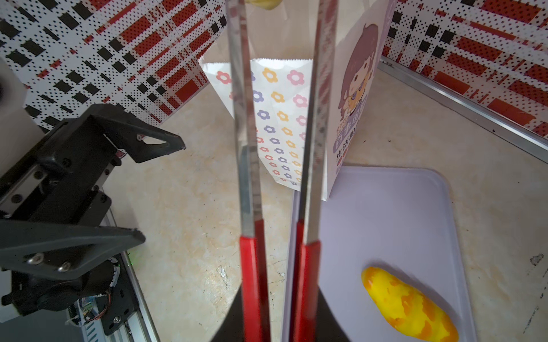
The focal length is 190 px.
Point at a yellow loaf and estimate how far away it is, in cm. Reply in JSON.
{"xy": [410, 311], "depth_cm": 26.6}
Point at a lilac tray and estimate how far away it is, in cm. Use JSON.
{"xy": [387, 222], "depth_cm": 34.3}
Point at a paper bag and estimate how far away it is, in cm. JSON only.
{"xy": [368, 14], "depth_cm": 14.8}
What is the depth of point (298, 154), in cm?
25.3
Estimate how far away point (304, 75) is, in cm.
14.5
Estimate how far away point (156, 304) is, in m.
0.38
